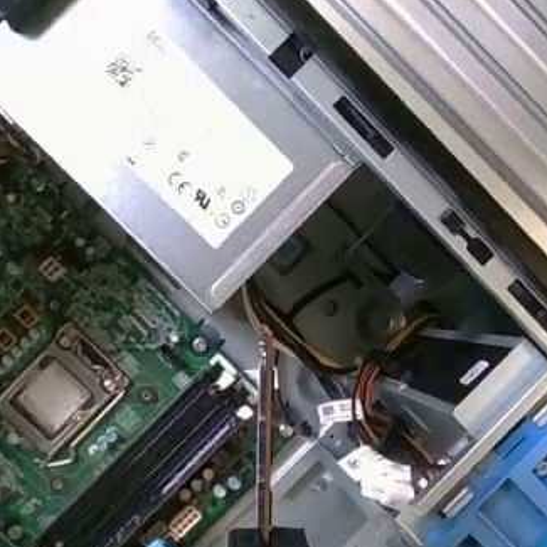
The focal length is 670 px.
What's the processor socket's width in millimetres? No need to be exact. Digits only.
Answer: 67
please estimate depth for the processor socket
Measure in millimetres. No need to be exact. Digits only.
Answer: 386
